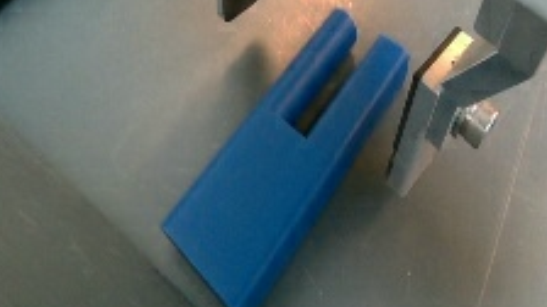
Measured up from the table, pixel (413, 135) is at 3 centimetres.
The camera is 13 centimetres above the table.
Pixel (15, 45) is 0 centimetres above the table.
